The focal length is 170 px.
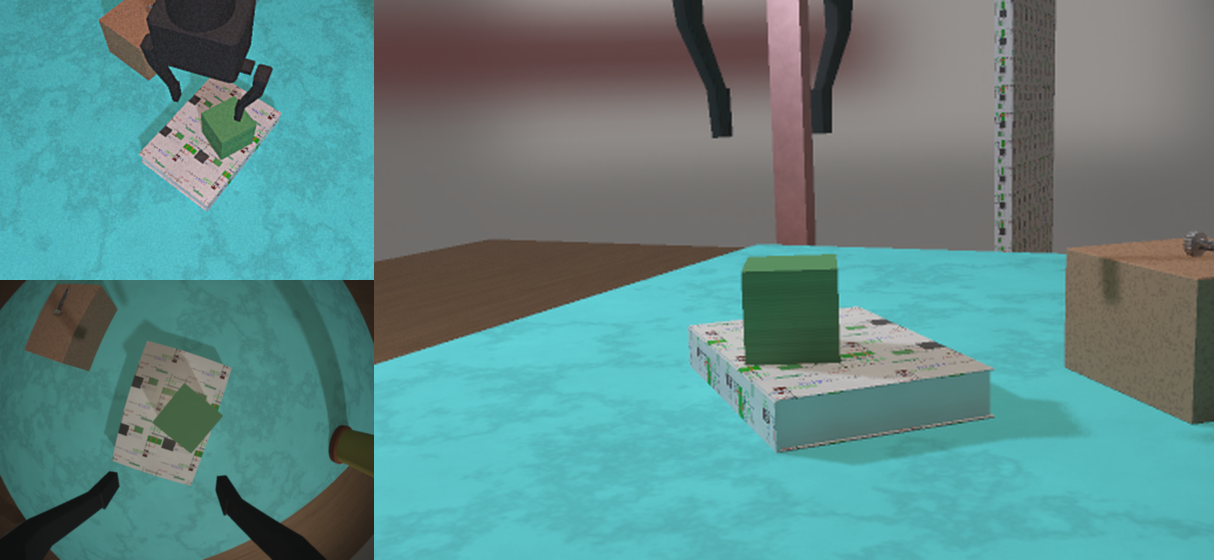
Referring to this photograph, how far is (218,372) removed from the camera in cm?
22.1

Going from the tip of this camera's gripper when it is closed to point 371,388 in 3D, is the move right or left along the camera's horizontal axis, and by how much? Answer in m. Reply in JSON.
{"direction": "right", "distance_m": 0.553}

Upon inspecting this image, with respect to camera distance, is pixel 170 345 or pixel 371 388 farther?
pixel 371 388

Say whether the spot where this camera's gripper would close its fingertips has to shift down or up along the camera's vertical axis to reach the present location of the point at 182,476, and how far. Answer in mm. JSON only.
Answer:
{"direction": "down", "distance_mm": 40}

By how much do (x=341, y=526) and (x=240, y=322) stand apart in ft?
8.411

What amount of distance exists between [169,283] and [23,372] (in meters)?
0.352

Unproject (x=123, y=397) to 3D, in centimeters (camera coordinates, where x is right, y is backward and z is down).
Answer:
(-9.7, -24.6, -3.5)

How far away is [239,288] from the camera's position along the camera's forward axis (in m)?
0.230

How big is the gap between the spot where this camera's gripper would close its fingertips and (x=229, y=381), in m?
0.195

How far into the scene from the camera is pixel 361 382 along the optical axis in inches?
10.30

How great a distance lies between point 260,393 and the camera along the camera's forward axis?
0.833ft

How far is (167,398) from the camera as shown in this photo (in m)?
0.222

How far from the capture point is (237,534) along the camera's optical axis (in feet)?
0.937

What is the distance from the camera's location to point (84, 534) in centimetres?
27.4

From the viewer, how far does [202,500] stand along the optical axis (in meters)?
0.271

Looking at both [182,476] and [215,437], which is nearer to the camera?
[182,476]

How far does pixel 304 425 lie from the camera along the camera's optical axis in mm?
264

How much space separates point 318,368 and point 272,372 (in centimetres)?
12.3

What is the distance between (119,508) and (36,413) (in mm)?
253

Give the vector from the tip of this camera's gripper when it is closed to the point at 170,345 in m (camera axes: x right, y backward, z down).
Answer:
(-0.012, -0.135, -0.157)

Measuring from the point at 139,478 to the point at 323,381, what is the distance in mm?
399

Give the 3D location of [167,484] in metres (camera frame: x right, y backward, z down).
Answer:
(-0.033, -0.265, 0.107)

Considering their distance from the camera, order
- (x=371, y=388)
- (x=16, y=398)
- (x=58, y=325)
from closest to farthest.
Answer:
(x=58, y=325) → (x=16, y=398) → (x=371, y=388)

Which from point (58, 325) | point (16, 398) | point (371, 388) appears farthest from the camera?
point (371, 388)

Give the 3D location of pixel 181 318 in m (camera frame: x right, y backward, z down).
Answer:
(-0.009, -0.235, -0.163)

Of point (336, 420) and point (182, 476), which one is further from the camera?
point (336, 420)

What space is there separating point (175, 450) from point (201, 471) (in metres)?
0.067
